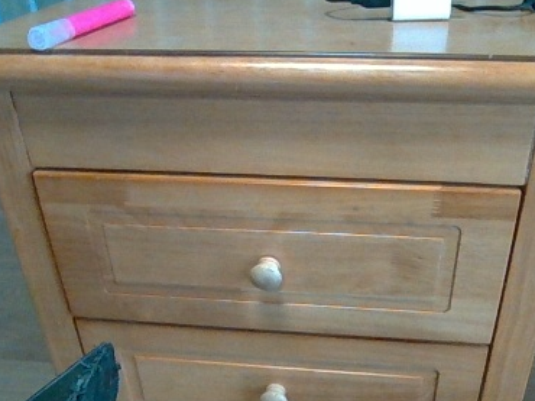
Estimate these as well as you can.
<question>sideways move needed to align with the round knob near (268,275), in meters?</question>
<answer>Roughly 0.03 meters to the left.</answer>
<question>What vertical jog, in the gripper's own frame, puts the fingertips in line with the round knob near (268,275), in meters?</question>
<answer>Move 0.19 meters down.</answer>
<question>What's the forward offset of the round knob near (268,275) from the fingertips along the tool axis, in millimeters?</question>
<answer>The round knob near (268,275) is 298 millimeters ahead.</answer>
